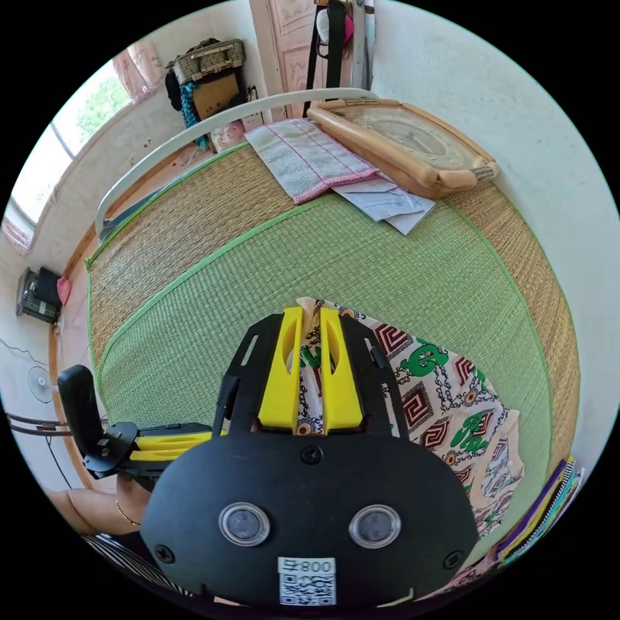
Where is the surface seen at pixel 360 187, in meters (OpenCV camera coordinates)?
(0.071, -0.189, 0.225)

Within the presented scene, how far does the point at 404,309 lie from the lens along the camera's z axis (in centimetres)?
19.0

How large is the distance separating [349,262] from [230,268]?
150 mm

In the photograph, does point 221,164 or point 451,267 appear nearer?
point 451,267

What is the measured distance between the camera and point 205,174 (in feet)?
0.894

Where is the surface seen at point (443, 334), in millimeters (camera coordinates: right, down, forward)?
(153, 22, 179)

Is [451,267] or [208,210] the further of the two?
[208,210]

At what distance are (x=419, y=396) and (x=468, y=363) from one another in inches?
3.03

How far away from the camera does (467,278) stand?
0.624ft

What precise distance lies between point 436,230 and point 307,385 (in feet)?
0.887

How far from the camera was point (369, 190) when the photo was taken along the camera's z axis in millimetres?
223

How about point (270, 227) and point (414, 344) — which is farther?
point (270, 227)

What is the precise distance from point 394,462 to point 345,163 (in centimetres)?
35.6

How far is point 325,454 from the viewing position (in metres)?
0.044

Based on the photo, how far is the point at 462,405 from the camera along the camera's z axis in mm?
154

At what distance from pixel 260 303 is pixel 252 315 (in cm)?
1.6

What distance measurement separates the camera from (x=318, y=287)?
202 millimetres

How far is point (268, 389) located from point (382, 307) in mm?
161

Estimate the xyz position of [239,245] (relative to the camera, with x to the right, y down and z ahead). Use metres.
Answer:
(-0.099, -0.094, 0.223)

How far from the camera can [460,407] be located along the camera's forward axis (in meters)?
0.155

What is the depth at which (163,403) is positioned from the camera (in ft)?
0.593
